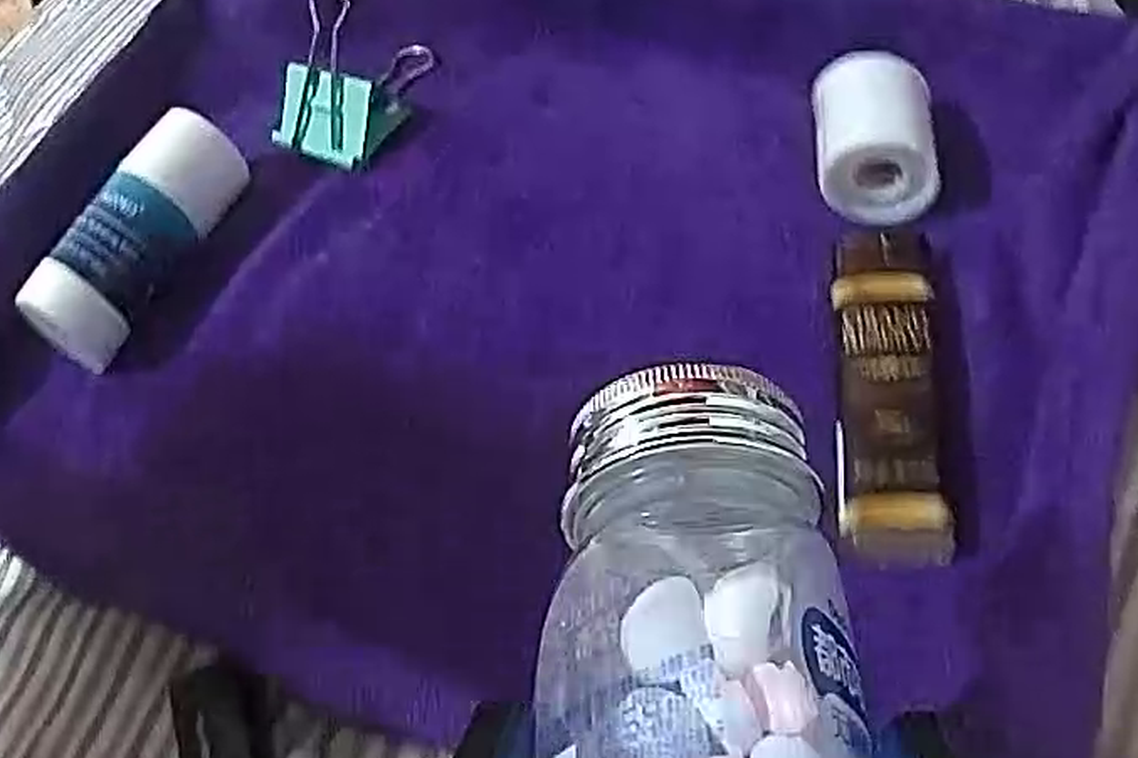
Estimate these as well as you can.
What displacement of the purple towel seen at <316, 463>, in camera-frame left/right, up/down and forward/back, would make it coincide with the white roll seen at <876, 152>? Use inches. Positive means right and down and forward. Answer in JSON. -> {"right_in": 5.3, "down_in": -2.8, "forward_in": -0.4}
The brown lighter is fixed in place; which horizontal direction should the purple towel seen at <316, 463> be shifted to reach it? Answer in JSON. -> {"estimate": "right"}
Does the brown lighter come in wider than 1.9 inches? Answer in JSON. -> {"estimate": false}
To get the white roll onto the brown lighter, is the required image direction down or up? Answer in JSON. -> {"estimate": "down"}
